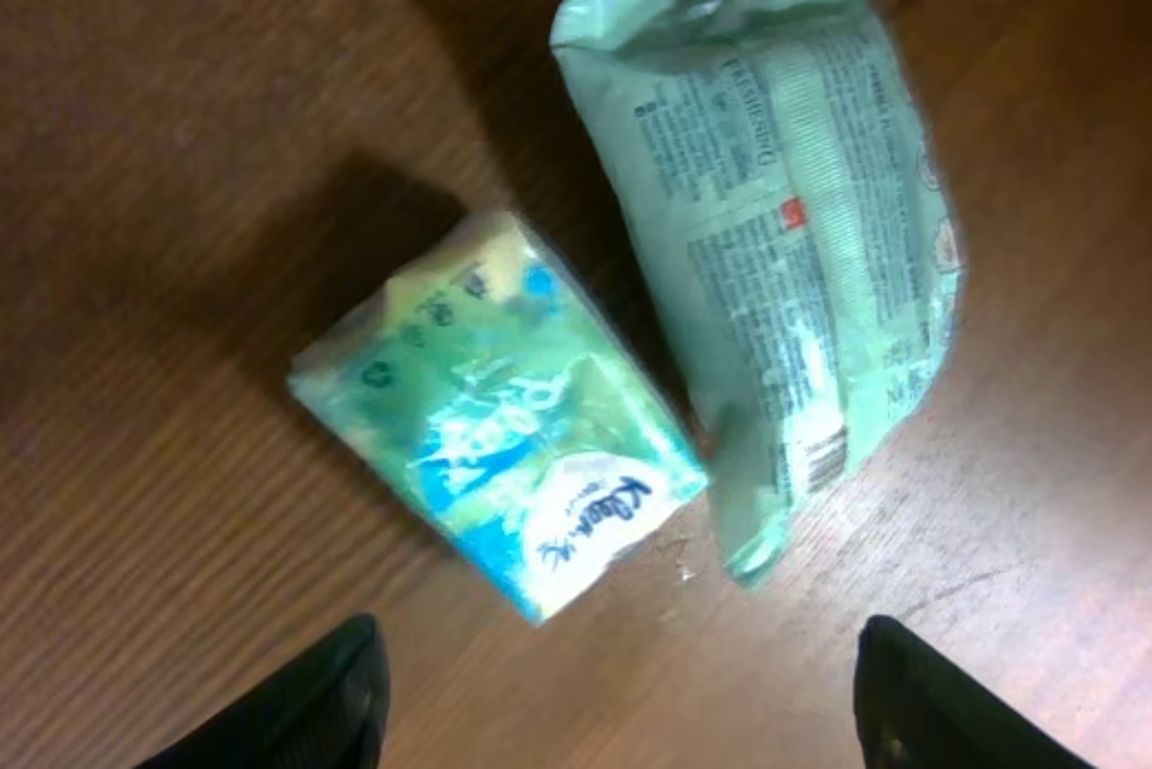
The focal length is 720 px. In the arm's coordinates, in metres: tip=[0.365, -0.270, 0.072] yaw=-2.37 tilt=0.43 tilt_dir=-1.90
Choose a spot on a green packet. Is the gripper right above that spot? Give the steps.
Green packet: at (476, 384)
Spot straight below the gripper: (518, 522)
Offset right in the image ~ -0.007 m
Offset up in the image ~ 0.028 m
Image right, in the arm's axes = (cos(yaw), sin(yaw)) = (cos(-2.37), sin(-2.37)) = (-0.717, -0.697)
Image up, in the arm's axes = (-sin(yaw), cos(yaw)) = (0.697, -0.717)
Move = offset right * image right + offset up * image up = -0.007 * (-0.717, -0.697) + 0.028 * (0.697, -0.717) = (0.025, -0.015) m
Goal = tip + move = (0.365, -0.270) + (0.025, -0.015) = (0.390, -0.285) m
Length of the move = sqrt(0.025**2 + (-0.015)**2) = 0.029 m
Lined up (within 0.02 m)? 0.029 >= 0.02, so no
